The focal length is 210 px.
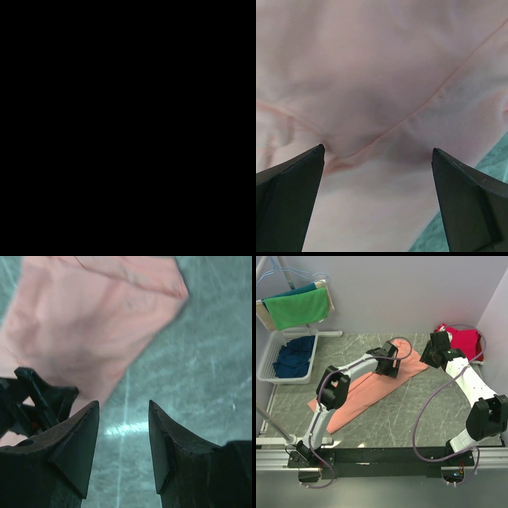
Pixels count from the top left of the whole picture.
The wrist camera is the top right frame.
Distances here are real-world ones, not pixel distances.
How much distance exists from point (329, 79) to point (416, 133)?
78mm

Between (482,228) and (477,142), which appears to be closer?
(482,228)

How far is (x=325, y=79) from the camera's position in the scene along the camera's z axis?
0.14m

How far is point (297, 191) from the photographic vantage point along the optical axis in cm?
10.6

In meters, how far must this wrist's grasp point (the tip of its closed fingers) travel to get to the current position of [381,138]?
0.02

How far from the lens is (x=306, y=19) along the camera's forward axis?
13.1 cm

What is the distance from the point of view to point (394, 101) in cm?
15.4

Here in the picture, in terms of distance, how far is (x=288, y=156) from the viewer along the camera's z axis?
0.16 meters

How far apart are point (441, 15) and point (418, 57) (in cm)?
3.0

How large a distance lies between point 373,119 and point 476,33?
96 millimetres

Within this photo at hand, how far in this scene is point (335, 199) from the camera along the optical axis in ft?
0.59

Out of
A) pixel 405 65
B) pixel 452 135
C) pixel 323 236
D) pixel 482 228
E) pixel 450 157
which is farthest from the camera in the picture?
pixel 323 236

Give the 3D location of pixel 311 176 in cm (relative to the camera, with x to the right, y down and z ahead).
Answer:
(-4.3, 3.1, 12.6)

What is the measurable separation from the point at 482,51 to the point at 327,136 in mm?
131

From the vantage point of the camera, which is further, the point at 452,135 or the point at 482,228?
the point at 452,135

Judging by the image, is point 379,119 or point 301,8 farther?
point 379,119

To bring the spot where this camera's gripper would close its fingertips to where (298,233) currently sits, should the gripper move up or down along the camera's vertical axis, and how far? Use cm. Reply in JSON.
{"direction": "down", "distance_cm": 3.8}

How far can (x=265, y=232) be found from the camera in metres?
0.08

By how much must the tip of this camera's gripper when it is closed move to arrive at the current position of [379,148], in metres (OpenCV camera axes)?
(0.001, -0.001, 0.017)

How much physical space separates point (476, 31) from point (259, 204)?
16.1 cm

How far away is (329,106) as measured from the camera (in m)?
0.15

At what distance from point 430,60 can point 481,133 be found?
0.08 m

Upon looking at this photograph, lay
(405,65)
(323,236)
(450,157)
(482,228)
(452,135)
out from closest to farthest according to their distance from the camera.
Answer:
(482,228) → (450,157) → (405,65) → (452,135) → (323,236)

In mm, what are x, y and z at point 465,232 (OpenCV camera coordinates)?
(35, 45, 85)

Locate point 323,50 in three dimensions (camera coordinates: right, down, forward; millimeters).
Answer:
(-39, -50, 138)

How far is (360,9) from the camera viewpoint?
0.13m

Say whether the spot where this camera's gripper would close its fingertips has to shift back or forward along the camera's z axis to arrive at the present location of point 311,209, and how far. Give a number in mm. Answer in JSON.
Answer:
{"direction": "back", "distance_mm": 23}
